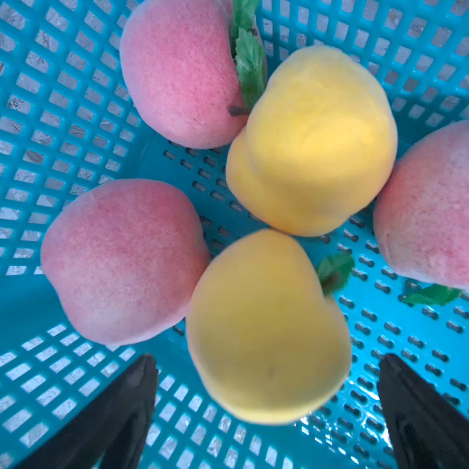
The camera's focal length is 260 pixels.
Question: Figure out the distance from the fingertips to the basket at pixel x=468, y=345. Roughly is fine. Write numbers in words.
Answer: Thirteen centimetres.

